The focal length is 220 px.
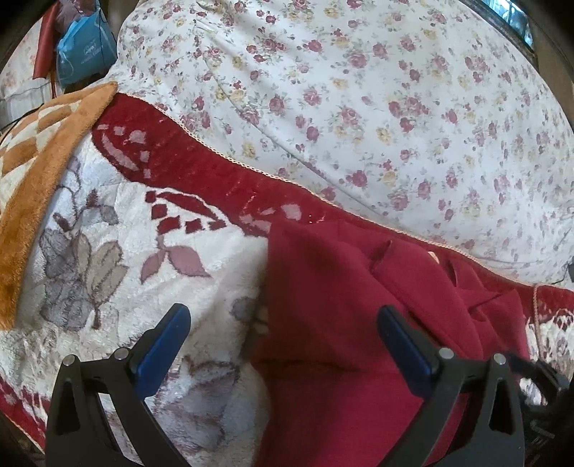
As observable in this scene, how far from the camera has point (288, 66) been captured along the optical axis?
0.897 ft

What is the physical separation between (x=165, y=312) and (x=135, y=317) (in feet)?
0.100

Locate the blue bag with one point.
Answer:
(84, 47)

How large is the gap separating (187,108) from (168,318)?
355 mm

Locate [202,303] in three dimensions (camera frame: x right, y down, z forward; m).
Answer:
(-0.071, 0.054, 0.177)

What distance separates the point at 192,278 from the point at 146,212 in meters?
0.119

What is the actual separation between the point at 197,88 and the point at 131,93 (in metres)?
0.140

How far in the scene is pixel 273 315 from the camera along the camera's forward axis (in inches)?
6.22

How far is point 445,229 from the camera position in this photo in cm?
31.2

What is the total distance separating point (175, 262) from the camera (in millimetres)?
205

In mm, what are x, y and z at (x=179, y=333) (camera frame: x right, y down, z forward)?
(-51, 45, 92)

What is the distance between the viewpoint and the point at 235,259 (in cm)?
21.0

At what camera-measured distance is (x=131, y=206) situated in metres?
0.224

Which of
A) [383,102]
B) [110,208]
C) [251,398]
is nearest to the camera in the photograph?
[251,398]

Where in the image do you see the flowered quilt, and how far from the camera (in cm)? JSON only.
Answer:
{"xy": [359, 90], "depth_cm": 27.0}

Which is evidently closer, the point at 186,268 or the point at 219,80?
the point at 186,268

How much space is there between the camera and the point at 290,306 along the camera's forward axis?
15.9 cm

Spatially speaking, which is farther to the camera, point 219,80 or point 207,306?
point 219,80

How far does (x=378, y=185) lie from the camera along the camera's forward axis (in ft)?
1.008
